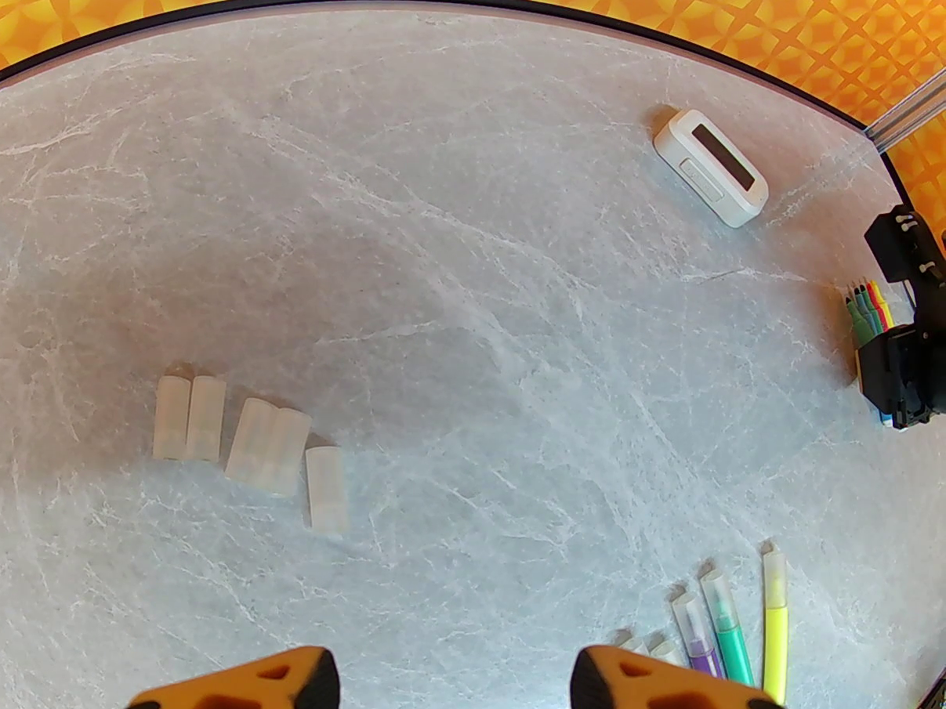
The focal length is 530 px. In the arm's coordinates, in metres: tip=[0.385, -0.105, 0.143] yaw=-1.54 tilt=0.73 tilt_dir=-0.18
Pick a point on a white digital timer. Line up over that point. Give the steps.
White digital timer: at (690, 144)
Spot straight below the gripper: (358, 578)
Error right in the picture ≈ 0.203 m
Error up in the picture ≈ 0.260 m
Picture right, in the arm's axes = (cos(yaw), sin(yaw)) = (cos(-1.54), sin(-1.54)) = (0.031, -1.000)
Picture up, in the arm's axes = (-sin(yaw), cos(yaw)) = (1.000, 0.031)
Move = error right × picture right + error up × picture up = 0.203 × (0.031, -1.000) + 0.260 × (1.000, 0.031) = (0.266, -0.195) m
Goal = tip + move = (0.385, -0.105) + (0.266, -0.195) = (0.651, -0.300) m
Length of the move = √(0.266² + (-0.195)²) = 0.330 m
Lined up to begin with (within 0.02 m)? 0.330 ≥ 0.02, so no
